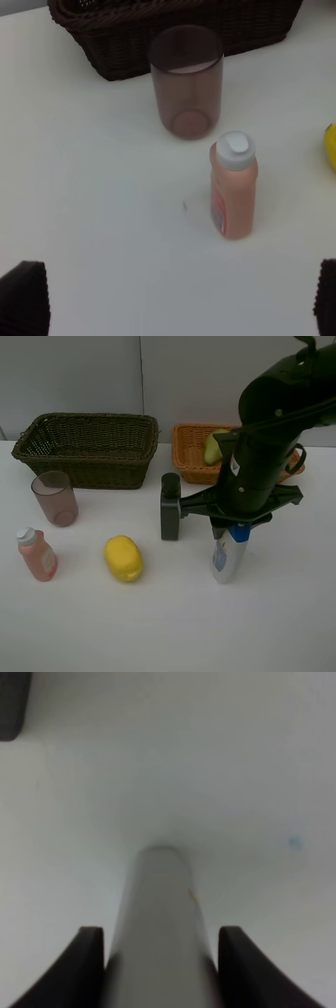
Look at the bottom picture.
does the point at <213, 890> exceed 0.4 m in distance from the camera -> Nope.
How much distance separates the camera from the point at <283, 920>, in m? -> About 0.227 m.
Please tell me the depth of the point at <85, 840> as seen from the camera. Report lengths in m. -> About 0.213 m.
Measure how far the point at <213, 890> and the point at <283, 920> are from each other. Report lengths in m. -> About 0.041 m.
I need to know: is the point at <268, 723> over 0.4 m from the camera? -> Nope.
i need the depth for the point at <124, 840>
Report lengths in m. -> About 0.214 m.
